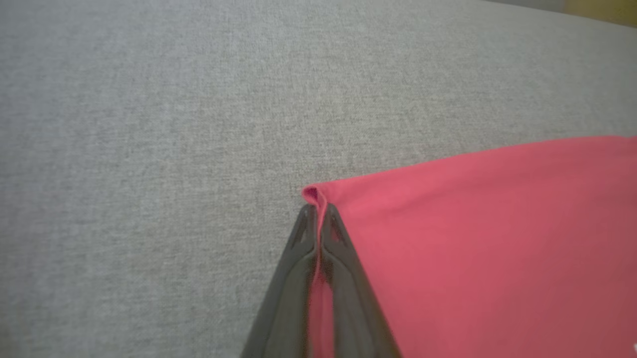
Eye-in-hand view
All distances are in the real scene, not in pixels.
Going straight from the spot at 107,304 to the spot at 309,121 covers 110 mm.
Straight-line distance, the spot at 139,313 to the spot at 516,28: 283 mm.
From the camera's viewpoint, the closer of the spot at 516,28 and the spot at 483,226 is the spot at 483,226.
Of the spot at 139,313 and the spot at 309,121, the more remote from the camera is the spot at 309,121.
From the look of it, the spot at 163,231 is 95 mm from the camera.
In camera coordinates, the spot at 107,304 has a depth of 85 mm.
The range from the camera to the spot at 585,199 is 116 mm.
